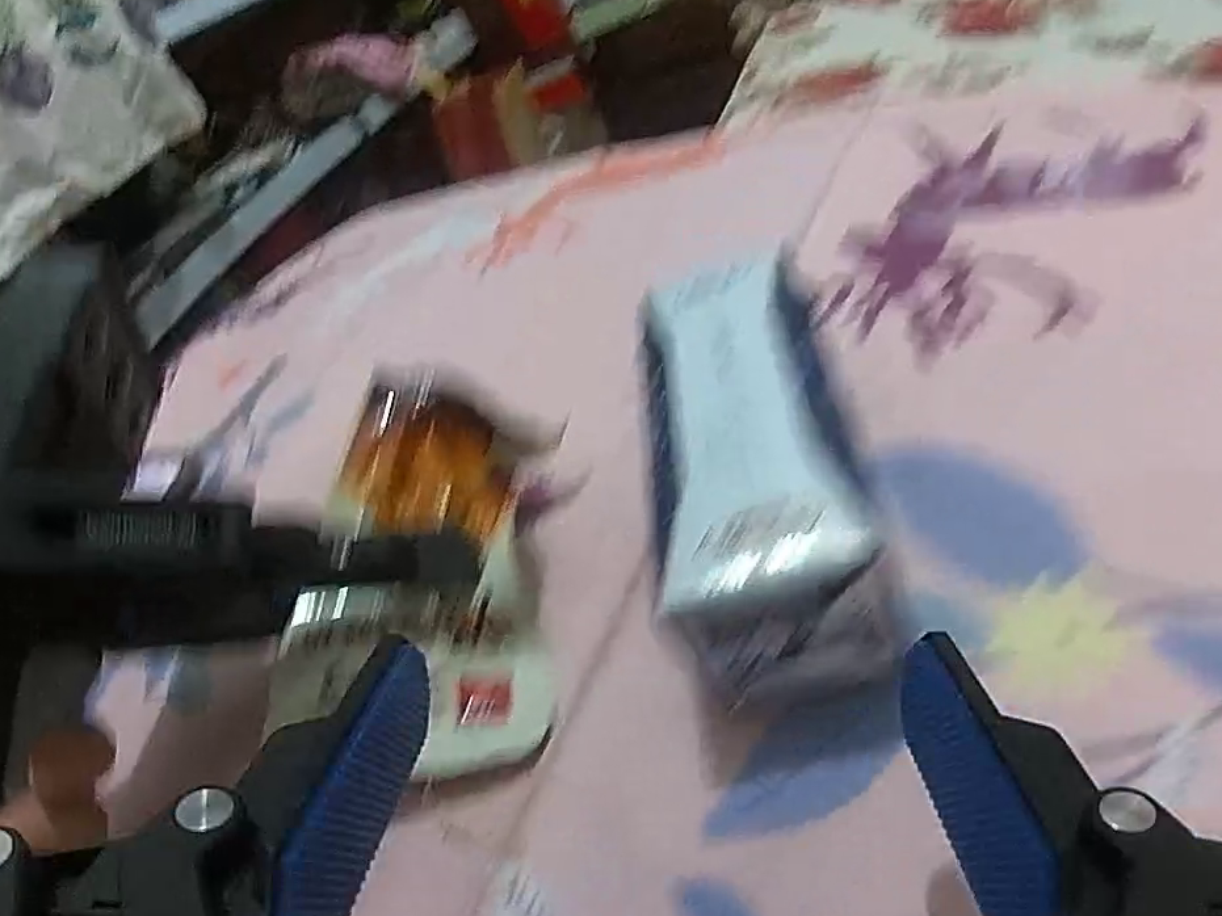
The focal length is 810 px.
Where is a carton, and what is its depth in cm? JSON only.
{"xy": [755, 478], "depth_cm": 16.8}
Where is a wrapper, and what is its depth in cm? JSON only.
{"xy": [433, 465], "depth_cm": 24.2}
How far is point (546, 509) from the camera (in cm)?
27.1
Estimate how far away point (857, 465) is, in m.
0.175
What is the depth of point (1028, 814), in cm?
7.6
